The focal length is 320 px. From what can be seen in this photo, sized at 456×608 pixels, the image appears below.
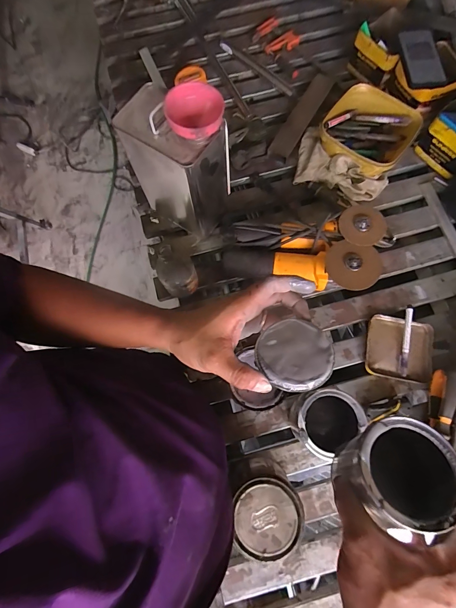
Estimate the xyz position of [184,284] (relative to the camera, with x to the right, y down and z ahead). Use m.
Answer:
(-0.078, -0.036, 0.571)

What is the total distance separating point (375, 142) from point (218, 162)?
36.4 centimetres

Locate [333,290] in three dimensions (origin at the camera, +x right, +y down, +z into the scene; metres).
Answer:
(0.212, -0.028, 0.641)

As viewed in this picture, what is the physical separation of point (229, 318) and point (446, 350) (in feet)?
1.604

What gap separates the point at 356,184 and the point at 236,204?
0.833 ft

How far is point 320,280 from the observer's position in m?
0.593

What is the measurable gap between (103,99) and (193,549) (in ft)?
6.989

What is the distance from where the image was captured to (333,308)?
640mm

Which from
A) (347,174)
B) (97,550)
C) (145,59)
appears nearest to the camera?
(97,550)

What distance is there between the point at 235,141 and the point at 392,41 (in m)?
0.438

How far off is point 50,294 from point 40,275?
0.035 meters

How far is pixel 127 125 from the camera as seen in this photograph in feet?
1.651

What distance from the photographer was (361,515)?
0.310 meters

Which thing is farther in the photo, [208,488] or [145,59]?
[145,59]

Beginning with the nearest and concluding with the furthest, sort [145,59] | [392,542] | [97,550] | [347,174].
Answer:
[97,550], [392,542], [347,174], [145,59]

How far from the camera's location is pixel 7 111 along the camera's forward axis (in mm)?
1814

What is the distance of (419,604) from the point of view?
0.873ft

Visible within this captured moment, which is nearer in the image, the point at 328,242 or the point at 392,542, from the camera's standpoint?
the point at 392,542

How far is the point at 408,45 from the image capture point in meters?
0.665

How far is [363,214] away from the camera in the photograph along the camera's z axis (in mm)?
583

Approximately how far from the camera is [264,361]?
0.346 metres

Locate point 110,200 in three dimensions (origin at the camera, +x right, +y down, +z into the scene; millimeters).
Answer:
(-643, -564, 1742)

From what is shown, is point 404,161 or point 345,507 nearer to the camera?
point 345,507
